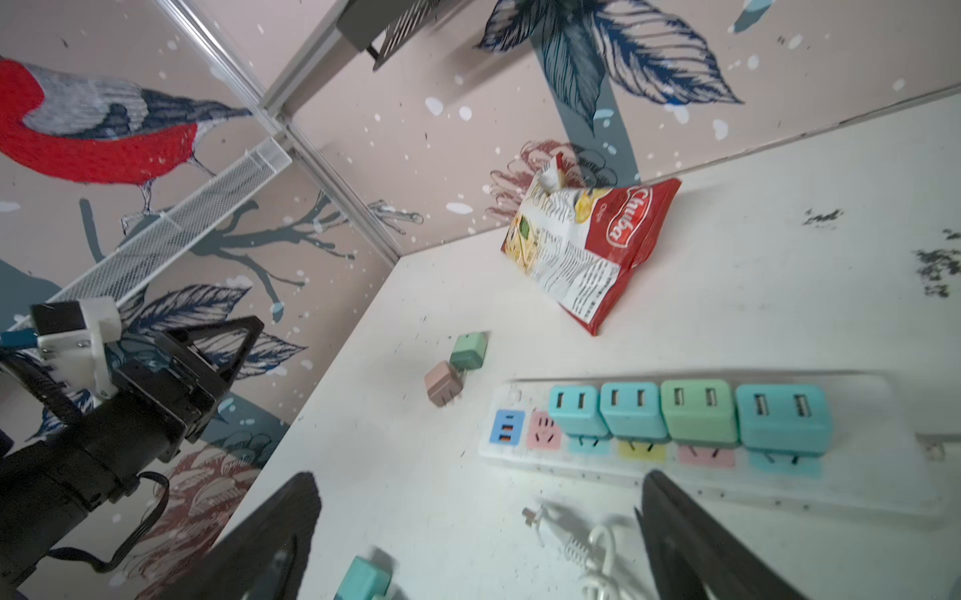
Exercise: find the lateral displacement from the fingertips to the mint green plug at (472, 342). -> Estimate: 0.5 cm left.
Going 75 cm along the direction the fingers point: short of the mint green plug at (472, 342) still? (Y/N) -> N
